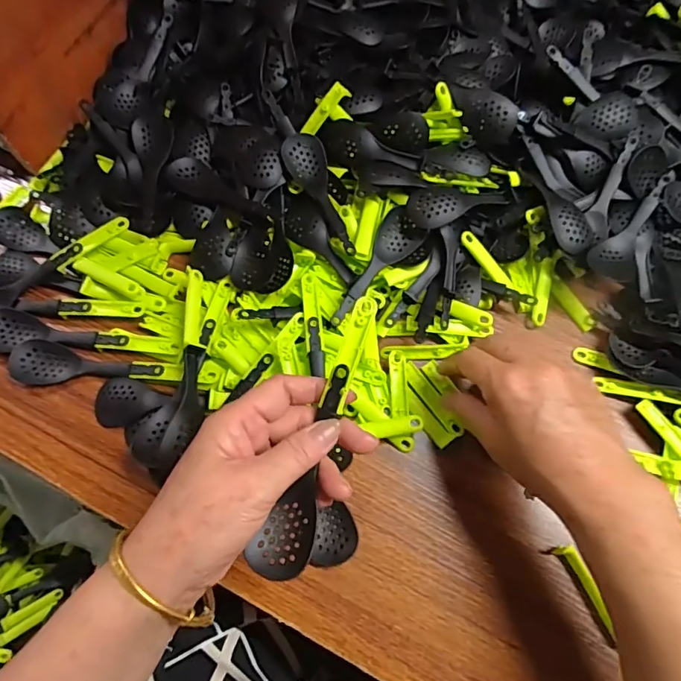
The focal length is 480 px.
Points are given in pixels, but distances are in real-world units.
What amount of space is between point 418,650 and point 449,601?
4.1 centimetres

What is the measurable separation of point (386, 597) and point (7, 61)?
0.55 metres

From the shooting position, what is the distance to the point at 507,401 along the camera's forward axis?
1.015 feet

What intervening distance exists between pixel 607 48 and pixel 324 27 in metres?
0.29

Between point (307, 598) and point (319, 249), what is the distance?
288 mm

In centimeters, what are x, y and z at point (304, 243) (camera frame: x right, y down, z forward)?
(-3.4, -9.0, 44.3)

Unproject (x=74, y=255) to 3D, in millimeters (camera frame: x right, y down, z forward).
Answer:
(-249, -80, 445)

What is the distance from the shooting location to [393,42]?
19.82 inches

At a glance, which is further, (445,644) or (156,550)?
(445,644)

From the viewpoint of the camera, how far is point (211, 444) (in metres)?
0.26

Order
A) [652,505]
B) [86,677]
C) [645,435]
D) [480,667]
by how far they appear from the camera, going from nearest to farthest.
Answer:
[86,677]
[652,505]
[480,667]
[645,435]

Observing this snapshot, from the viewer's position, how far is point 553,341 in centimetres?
43.4

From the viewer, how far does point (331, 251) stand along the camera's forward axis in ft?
1.44

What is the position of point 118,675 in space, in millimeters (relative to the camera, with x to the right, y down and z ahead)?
(-113, 171, 243)

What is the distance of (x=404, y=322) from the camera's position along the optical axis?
428 millimetres

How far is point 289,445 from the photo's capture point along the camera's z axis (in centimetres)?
27.2

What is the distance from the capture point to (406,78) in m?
0.47

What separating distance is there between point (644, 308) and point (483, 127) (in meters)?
0.21

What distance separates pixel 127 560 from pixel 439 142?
0.43 meters

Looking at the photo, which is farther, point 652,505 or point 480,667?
point 480,667

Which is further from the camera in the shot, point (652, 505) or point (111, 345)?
point (111, 345)

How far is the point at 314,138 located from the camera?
454mm

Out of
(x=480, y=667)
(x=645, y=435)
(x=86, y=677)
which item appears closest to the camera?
(x=86, y=677)
